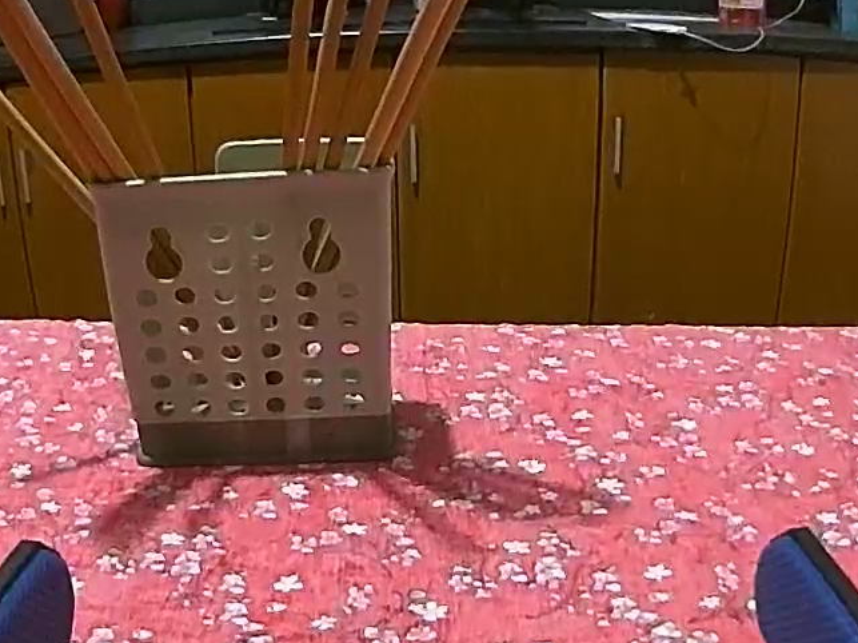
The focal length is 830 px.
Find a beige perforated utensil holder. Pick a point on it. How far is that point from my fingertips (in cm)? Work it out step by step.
Where the fingertips would meet: pixel (423, 533), depth: about 12.9 cm
Beige perforated utensil holder: pixel (251, 291), depth: about 36.3 cm
Forward = object depth - fingertip depth = 36.3 - 12.9 = 23.4 cm
Right of the fingertips: about -7.5 cm
Down from the fingertips: about -4.3 cm
Total distance = sqrt(forward^2 + right^2 + down^2) = sqrt(23.4^2 + (-7.5)^2 + (-4.3)^2) = 24.9 cm
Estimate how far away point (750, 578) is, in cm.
30.5
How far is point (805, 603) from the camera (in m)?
0.095
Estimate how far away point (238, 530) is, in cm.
34.5
